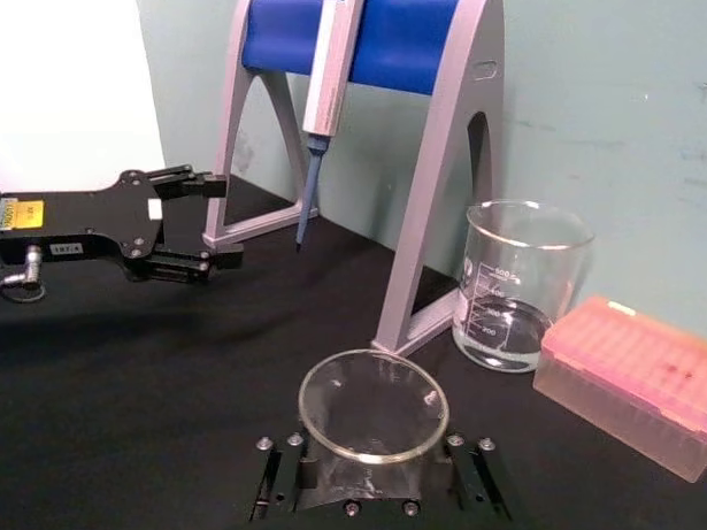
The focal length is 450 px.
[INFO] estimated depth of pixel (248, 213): 64.0cm
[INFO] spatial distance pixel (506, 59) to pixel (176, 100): 69.9cm
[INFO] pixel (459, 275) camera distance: 49.2cm
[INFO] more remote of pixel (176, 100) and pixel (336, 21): pixel (176, 100)
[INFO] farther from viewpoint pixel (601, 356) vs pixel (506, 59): pixel (506, 59)
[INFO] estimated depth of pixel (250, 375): 35.2cm
